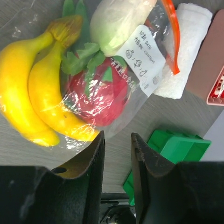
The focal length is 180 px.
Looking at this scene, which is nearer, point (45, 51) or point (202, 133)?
point (45, 51)

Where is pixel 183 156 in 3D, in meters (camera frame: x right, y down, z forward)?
(0.310, 0.194, 0.777)

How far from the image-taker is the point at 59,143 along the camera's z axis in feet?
0.952

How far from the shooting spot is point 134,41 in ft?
0.707

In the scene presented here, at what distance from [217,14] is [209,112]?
1.329 feet

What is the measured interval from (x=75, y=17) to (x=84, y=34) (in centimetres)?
3.0

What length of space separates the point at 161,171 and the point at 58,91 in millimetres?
178

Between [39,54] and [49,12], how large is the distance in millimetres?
66

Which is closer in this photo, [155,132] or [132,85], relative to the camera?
[132,85]

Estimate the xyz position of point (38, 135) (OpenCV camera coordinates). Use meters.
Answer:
(-0.096, 0.031, 0.245)

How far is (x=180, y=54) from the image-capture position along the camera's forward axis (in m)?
0.351

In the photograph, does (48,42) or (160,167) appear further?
(48,42)

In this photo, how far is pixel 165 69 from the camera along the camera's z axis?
364 mm

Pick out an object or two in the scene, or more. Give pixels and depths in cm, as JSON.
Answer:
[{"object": "pink-red dragon fruit", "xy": [97, 95], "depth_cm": 23.5}, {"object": "white oblong vegetable", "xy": [114, 21], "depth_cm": 19.7}]

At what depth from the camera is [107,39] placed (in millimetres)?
202

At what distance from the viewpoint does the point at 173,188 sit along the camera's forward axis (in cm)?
4.4

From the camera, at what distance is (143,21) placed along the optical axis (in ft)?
0.712

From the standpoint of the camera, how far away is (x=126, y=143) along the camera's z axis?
1.582 ft
